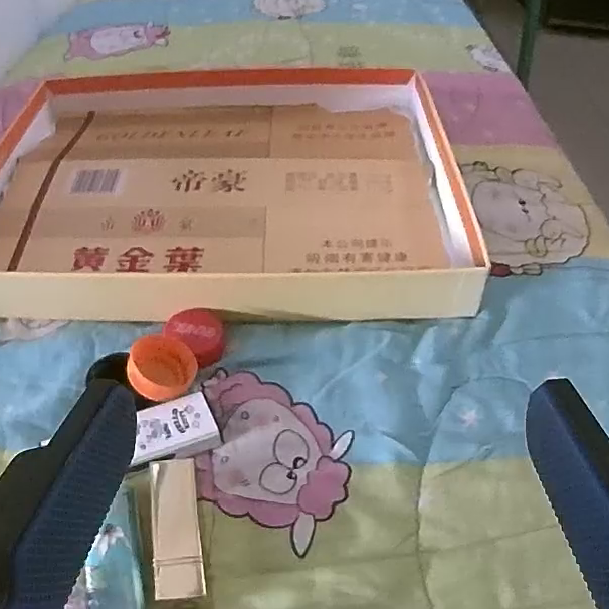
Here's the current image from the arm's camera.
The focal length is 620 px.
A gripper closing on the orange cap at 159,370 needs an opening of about 3.0 centimeters.
